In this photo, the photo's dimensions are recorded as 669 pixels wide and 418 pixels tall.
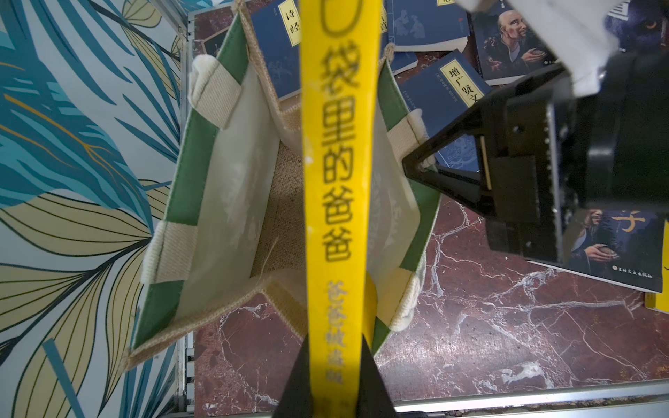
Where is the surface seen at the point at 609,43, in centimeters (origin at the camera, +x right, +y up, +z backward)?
(9.9, 5.5, -8.4)

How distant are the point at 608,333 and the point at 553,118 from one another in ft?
1.370

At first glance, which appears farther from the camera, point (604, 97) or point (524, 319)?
point (524, 319)

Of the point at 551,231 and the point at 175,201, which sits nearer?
the point at 551,231

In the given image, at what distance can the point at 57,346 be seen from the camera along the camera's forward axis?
10.35 inches

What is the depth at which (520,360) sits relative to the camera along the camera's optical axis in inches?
12.50

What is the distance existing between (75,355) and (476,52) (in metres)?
0.695

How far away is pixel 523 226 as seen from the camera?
0.322ft

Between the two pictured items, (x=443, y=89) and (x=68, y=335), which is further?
(x=443, y=89)

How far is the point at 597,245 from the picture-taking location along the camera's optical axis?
0.318m

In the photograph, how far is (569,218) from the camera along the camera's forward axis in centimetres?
9.5

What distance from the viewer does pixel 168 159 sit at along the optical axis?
46.5 centimetres

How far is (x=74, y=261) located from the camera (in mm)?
289

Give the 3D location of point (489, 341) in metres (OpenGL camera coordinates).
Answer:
(0.217, -0.174, -0.326)

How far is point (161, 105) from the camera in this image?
466 millimetres

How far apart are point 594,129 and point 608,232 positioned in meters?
0.369

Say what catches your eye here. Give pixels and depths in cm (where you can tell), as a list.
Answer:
- bright yellow book [338,181]
- canvas bag [174,203]: 15.3 cm

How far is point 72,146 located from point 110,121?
0.244ft
